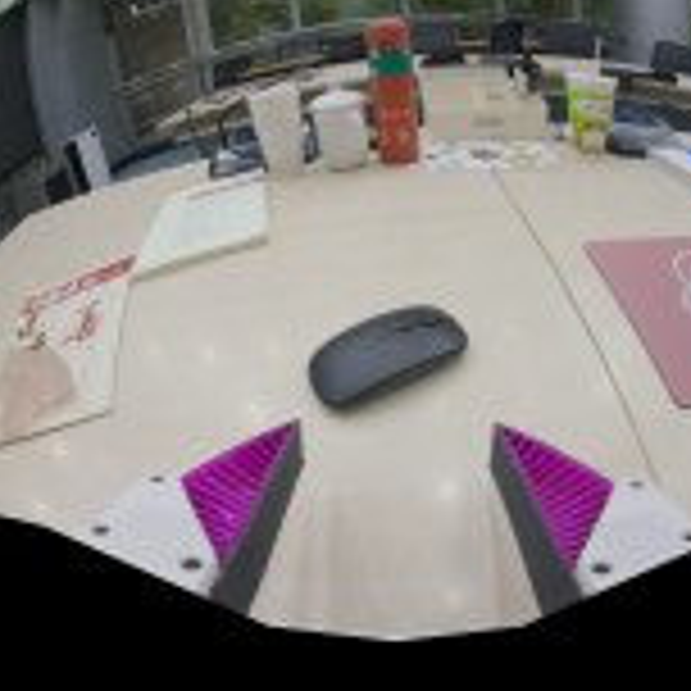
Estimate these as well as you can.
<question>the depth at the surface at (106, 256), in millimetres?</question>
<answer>508 millimetres</answer>
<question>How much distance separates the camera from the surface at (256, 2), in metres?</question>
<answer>3.468 metres</answer>
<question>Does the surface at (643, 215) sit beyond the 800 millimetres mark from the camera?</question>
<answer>nope</answer>
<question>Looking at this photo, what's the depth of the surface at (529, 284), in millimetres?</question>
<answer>312 millimetres</answer>
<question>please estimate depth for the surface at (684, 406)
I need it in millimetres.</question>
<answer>192 millimetres</answer>
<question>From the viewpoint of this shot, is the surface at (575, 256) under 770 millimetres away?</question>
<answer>yep</answer>
